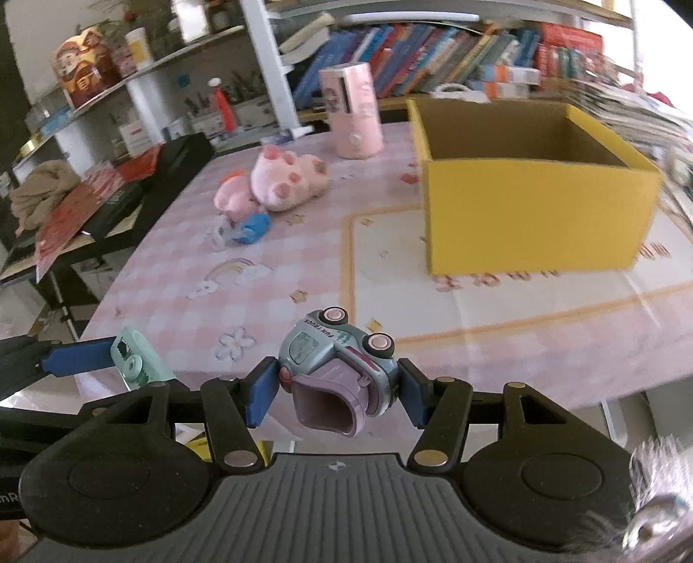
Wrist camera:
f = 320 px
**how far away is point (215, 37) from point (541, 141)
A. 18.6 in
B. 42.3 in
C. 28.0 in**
C.

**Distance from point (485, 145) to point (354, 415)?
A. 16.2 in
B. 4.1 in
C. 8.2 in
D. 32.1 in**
A.

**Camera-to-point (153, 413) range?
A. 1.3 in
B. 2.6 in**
B.

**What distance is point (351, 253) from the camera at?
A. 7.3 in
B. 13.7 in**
B.

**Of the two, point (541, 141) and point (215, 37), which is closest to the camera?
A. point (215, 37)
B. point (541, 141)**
B.

